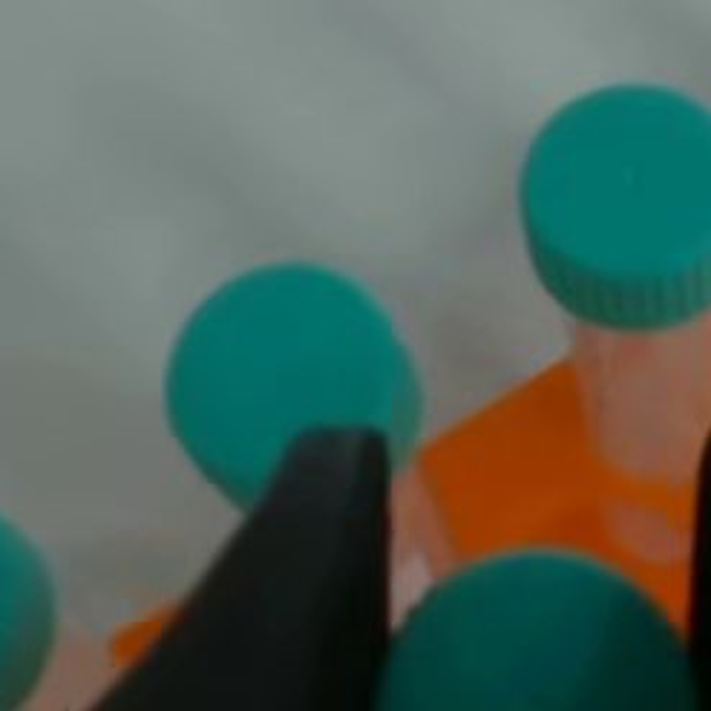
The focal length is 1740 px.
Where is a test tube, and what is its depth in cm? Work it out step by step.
Position in the image: (531, 692)
Edges: (384, 677), (689, 677)
Size in pixels = 689 − 384 = 305 px
Actual size ≈ 1.9 cm
Depth = focal length × actual size / size in pixels = 1740 × 1.9 / 305 = 10.8 cm
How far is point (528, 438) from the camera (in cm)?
21.6
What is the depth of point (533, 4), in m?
0.33
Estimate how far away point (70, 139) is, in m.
0.32
